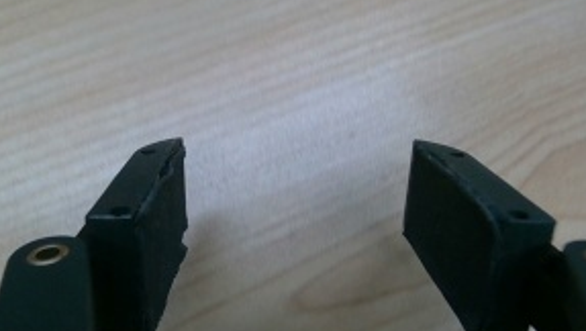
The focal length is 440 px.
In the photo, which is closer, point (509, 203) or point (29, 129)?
point (509, 203)

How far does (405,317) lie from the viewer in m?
0.11

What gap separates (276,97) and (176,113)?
0.098ft

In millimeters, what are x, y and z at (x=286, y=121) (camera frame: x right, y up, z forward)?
(-2, 13, 128)

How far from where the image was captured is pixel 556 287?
6.8cm

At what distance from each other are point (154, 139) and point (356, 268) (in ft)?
0.21

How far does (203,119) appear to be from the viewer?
0.13 meters

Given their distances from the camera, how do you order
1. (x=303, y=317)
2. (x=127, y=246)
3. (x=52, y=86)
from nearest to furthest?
(x=127, y=246), (x=303, y=317), (x=52, y=86)

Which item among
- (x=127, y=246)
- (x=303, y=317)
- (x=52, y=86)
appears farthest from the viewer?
(x=52, y=86)

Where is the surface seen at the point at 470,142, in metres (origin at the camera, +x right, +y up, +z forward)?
(0.049, 0.007, 0.128)

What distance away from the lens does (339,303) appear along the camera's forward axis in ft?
0.36

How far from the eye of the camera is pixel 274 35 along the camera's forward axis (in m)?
0.14

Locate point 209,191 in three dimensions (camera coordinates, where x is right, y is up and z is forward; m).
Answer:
(-0.023, -0.007, 0.119)

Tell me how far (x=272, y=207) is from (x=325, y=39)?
58 mm

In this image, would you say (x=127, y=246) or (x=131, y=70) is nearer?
(x=127, y=246)

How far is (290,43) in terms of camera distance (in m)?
0.14

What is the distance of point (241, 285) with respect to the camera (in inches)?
4.34

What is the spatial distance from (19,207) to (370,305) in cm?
9.6

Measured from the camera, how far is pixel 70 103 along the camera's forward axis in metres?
0.13

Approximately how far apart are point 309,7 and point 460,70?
5.1 centimetres

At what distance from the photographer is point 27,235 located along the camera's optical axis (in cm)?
11.2

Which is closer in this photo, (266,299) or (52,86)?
(266,299)

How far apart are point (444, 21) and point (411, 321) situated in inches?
3.64
